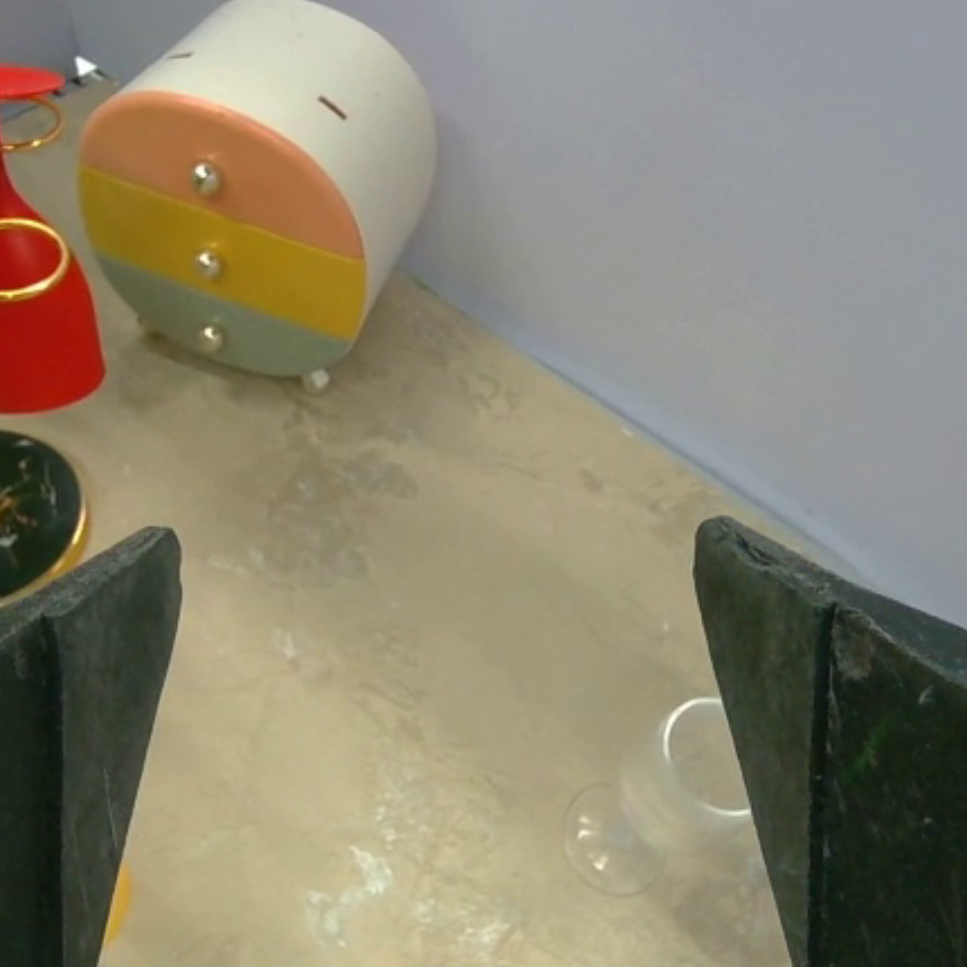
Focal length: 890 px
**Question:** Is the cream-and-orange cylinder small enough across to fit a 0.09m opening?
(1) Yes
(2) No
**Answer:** 2

